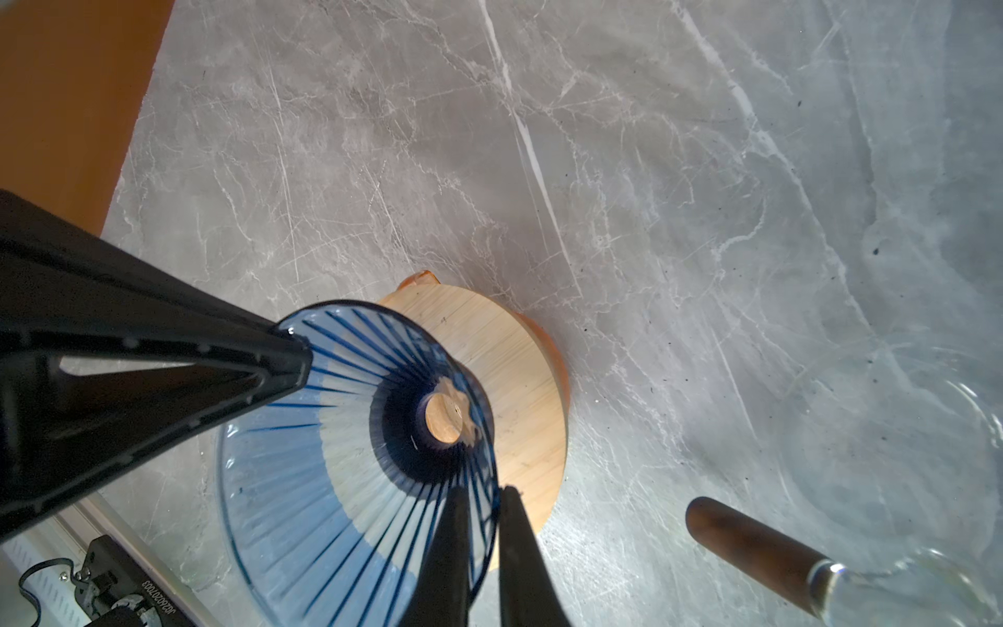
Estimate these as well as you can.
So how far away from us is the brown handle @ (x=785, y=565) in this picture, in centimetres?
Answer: 13.5 centimetres
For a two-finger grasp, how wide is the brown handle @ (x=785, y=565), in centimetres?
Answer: 2.1 centimetres
